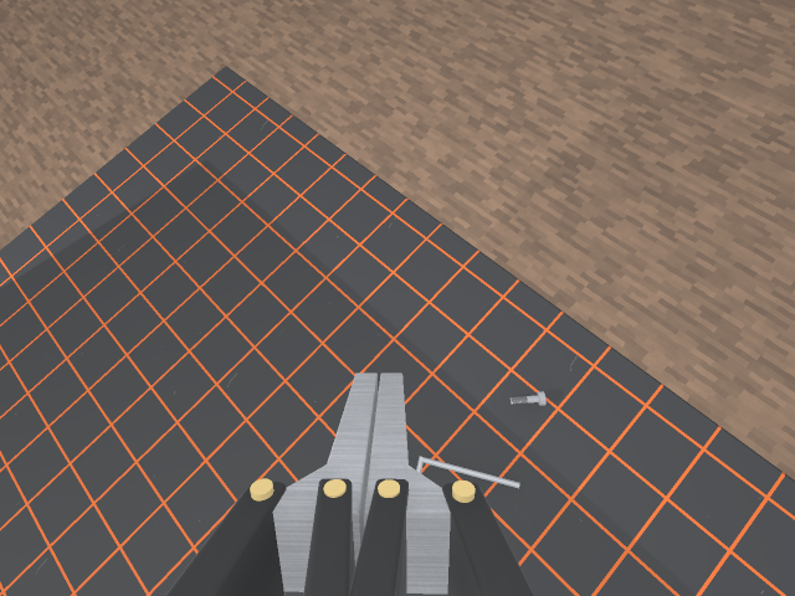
- State whether the bolt appears left or right of the gripper.
= right
- How far forward of the tool tip is the spot at (206, 272), along the tool axis in cm? Number only.
= 34.0
- From where the fingers are now, what move reaches the hex key? Give all three directions. (in cm) Number only. Positive means right and down and forward.
= (+5.7, +18.2, +17.6)
